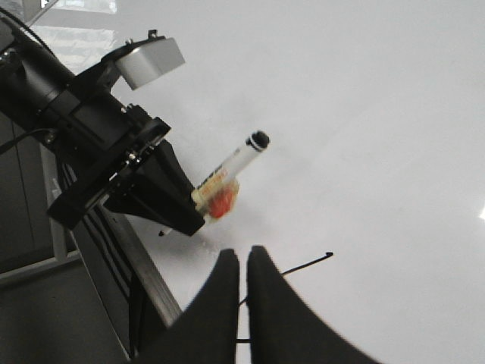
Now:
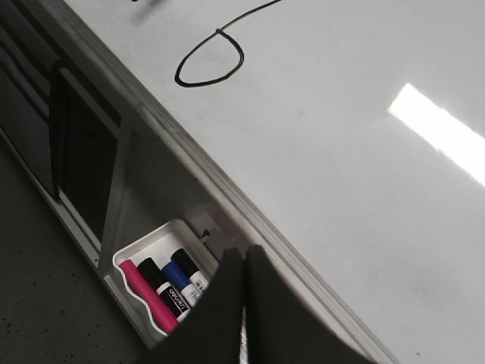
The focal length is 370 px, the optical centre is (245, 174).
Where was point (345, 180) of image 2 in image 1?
out of view
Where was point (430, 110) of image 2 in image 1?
out of view
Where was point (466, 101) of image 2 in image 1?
out of view
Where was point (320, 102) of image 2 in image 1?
out of view
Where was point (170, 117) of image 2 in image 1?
out of view
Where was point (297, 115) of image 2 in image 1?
out of view
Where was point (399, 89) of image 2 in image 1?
out of view
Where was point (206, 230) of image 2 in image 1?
out of view
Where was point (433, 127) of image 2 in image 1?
out of view
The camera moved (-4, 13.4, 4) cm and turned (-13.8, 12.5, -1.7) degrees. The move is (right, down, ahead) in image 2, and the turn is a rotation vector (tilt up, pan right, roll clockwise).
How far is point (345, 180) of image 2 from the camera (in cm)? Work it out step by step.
In image 1: out of view, so can't triangulate
Depth ≈ 25.8 cm
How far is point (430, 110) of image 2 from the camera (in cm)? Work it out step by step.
In image 1: out of view, so can't triangulate
Depth ≈ 25.5 cm
